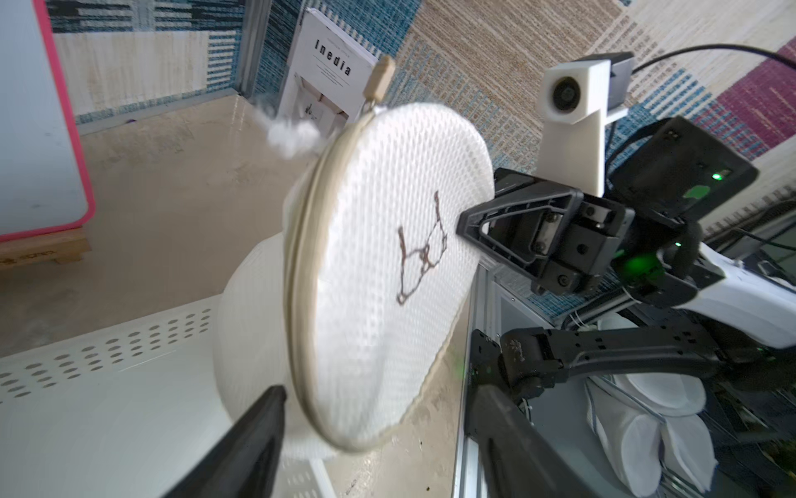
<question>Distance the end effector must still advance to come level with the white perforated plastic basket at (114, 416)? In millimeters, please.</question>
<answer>102</answer>
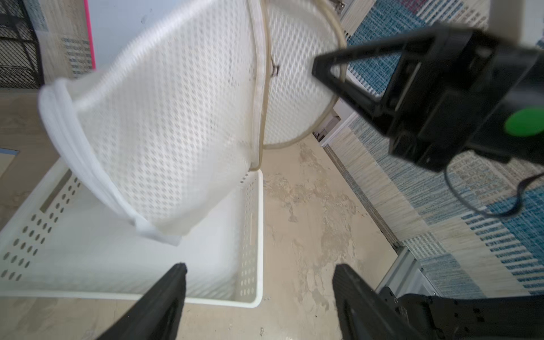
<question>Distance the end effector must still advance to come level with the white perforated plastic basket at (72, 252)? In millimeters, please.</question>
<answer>145</answer>
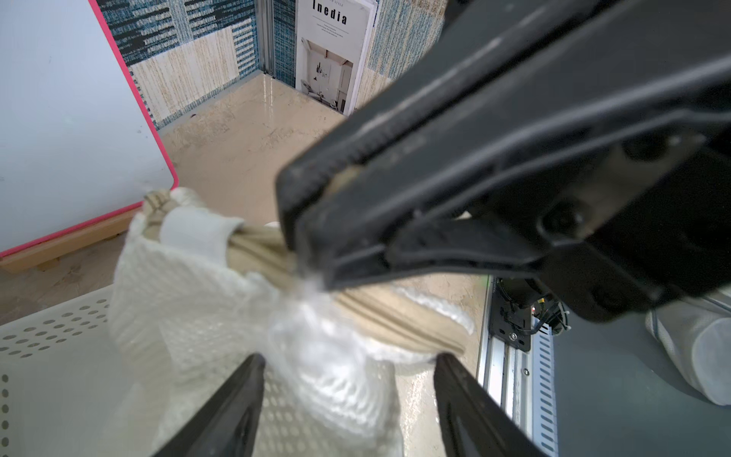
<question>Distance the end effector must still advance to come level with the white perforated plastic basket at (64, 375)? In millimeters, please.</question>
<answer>123</answer>
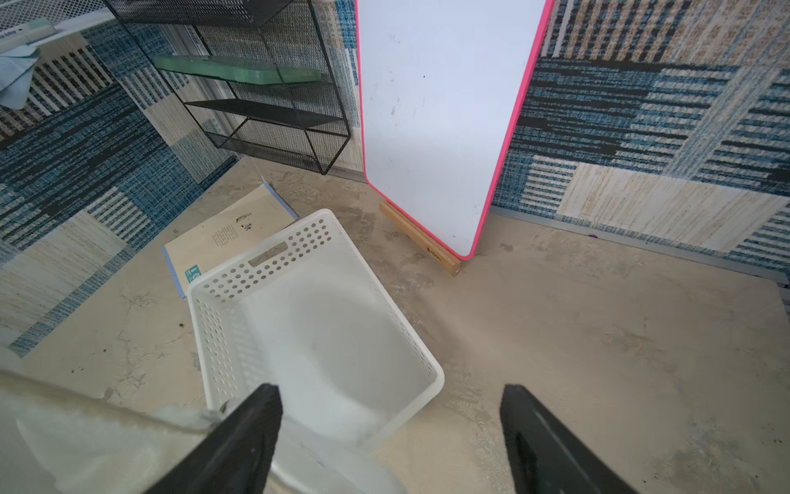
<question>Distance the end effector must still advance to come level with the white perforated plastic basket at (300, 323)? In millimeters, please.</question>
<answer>302</answer>
